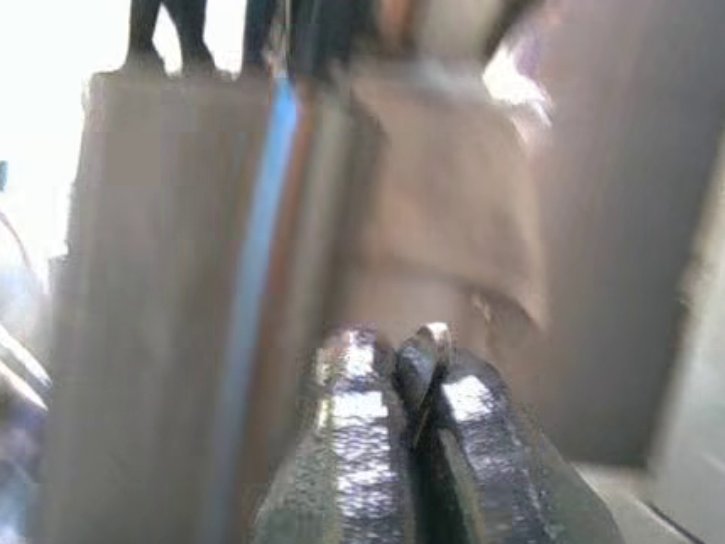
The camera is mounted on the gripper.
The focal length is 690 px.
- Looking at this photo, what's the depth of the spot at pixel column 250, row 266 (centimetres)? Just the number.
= 24.1
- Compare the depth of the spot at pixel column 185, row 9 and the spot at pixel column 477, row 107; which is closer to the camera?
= spot at pixel column 185, row 9
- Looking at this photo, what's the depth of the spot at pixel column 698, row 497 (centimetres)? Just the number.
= 41.5
